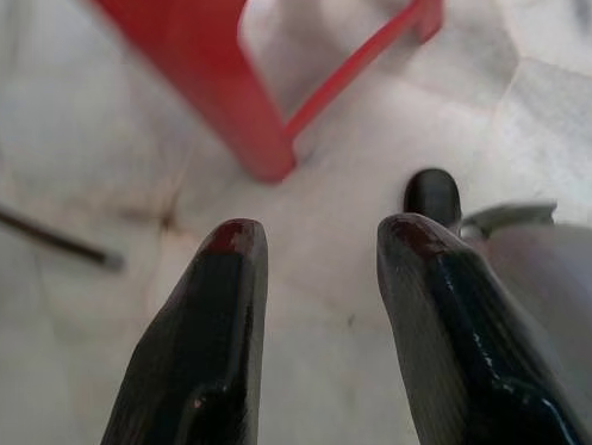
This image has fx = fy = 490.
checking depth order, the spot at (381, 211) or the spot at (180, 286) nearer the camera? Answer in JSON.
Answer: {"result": "spot at (180, 286)"}
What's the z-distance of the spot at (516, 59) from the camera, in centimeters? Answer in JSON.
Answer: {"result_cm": 63.0}
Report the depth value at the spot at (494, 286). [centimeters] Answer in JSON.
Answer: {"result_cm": 7.6}
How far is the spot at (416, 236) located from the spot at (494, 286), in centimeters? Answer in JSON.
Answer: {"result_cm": 1.4}
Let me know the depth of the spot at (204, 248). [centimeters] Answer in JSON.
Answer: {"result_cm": 7.7}
